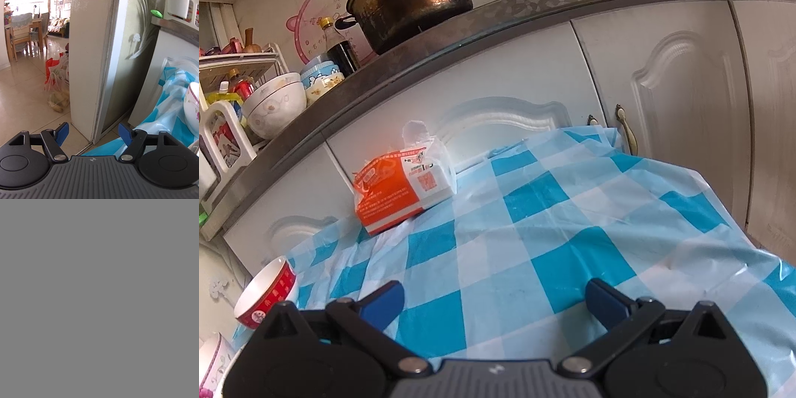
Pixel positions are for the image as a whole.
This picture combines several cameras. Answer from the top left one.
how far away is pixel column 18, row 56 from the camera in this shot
approximately 6.6 ft
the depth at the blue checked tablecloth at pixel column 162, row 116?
approximately 0.6 ft
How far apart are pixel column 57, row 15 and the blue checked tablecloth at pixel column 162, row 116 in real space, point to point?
approximately 15.9 ft
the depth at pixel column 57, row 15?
approximately 10.9 ft
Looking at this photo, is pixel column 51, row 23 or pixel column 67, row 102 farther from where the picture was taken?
pixel column 51, row 23
